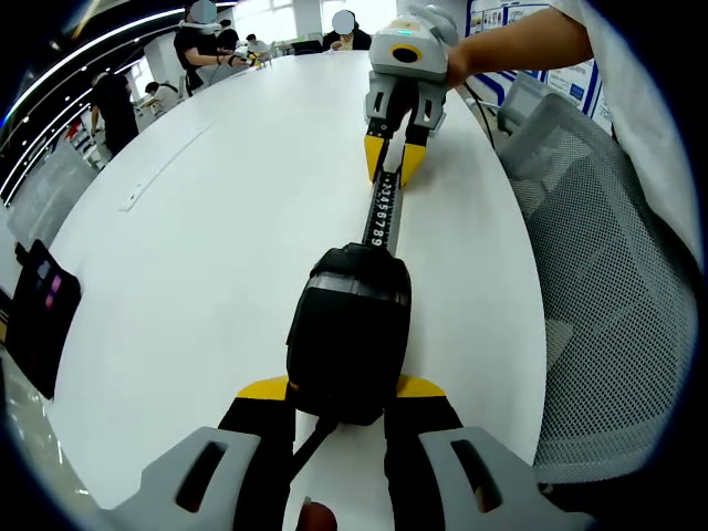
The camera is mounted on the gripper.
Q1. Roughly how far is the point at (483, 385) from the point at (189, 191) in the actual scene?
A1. ~39.4 centimetres

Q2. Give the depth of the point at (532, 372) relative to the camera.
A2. About 13.4 centimetres from the camera.

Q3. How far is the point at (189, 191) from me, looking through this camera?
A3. Depth: 25.9 centimetres.

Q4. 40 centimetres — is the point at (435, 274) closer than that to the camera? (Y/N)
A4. Y.

